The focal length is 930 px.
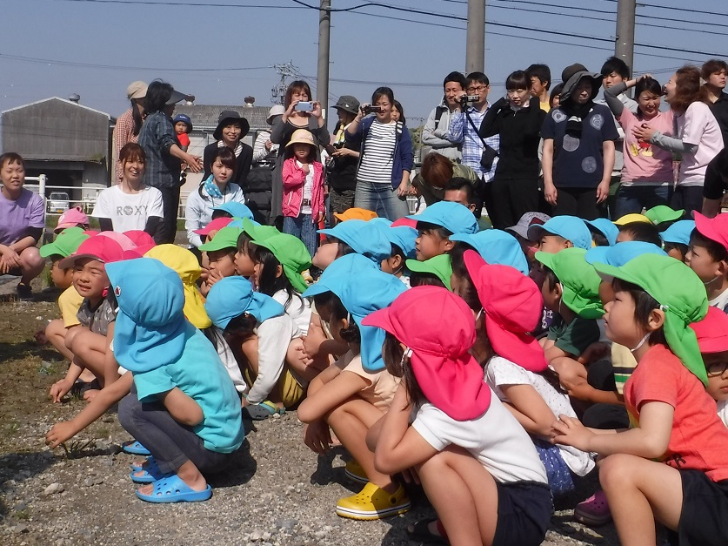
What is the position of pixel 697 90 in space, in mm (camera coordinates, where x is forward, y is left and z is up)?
(7476, -2581, 1427)

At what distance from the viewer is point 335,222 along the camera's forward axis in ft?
30.8

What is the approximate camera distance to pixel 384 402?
3.99m

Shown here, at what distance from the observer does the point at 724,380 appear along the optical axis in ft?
11.8

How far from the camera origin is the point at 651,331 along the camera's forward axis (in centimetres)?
340

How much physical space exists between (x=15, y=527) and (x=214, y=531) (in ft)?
2.65

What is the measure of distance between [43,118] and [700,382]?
69722mm

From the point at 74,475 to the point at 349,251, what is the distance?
236 cm

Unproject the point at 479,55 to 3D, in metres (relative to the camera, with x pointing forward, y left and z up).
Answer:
(9.37, -1.15, 2.18)

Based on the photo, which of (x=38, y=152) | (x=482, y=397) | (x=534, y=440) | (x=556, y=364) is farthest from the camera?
(x=38, y=152)

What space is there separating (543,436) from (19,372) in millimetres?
3788

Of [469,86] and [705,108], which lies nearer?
[705,108]

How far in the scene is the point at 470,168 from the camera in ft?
26.6

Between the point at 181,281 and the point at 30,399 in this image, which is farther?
the point at 30,399

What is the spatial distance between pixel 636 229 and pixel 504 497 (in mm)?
3193

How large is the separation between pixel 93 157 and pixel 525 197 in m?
61.5

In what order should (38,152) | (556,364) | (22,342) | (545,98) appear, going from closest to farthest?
(556,364) → (22,342) → (545,98) → (38,152)

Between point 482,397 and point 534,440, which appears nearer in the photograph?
point 482,397

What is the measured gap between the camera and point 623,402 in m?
4.45

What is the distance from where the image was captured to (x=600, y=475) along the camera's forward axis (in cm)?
314

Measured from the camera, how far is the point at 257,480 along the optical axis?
4.37m

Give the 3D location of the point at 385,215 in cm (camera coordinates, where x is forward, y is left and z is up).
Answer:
(889, -20, 55)

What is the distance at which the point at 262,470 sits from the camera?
14.8 feet
